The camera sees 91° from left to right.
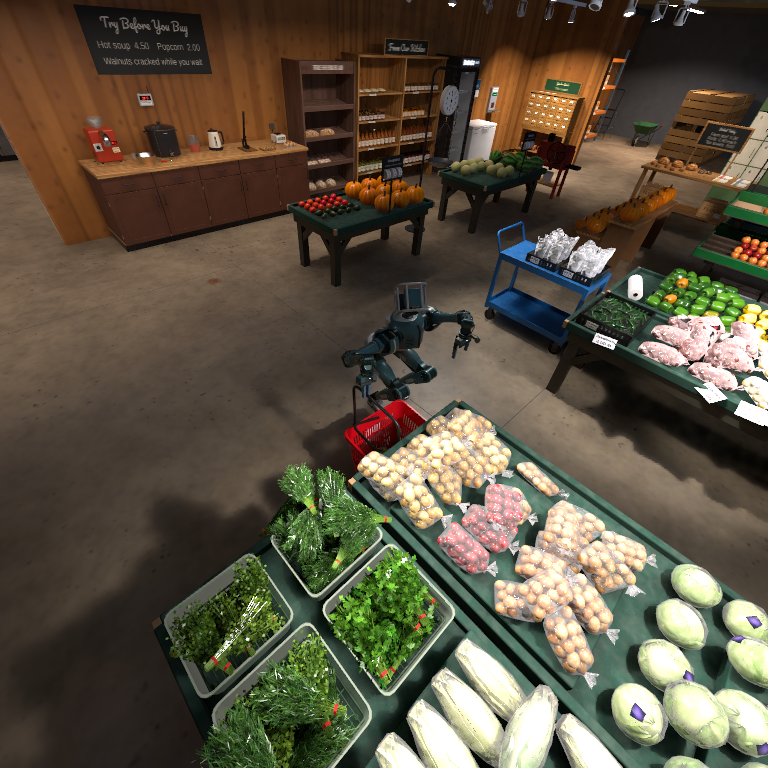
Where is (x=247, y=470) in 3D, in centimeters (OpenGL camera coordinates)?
(-94.3, -59.8, -258.9)

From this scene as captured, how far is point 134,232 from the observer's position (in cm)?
460.0

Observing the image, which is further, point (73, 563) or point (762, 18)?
point (762, 18)

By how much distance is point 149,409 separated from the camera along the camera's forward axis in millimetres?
2922

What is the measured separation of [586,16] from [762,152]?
454.2 cm

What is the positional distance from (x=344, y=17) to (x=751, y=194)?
19.461 ft

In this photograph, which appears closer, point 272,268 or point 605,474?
point 605,474

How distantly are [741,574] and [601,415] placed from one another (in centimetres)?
131.4

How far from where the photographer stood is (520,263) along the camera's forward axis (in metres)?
3.534

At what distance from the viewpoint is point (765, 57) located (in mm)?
10095

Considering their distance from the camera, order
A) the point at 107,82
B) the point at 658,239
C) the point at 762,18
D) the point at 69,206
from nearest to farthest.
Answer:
the point at 107,82 → the point at 69,206 → the point at 658,239 → the point at 762,18

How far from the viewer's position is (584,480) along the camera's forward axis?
8.881ft

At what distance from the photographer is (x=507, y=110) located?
30.359 feet

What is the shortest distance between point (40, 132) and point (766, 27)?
16.396 meters

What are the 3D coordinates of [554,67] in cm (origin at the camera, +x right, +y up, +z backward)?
(394.0, 731.4, -865.6)

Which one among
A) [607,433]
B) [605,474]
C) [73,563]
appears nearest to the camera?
[73,563]

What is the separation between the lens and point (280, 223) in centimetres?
569.0

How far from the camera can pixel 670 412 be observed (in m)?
3.271

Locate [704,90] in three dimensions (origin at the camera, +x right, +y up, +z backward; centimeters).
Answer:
(878.2, 804.2, -1026.3)

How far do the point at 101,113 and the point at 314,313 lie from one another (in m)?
3.471

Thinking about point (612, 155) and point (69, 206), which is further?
point (612, 155)

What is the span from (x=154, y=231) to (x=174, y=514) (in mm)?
3990

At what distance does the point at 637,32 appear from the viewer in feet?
37.792
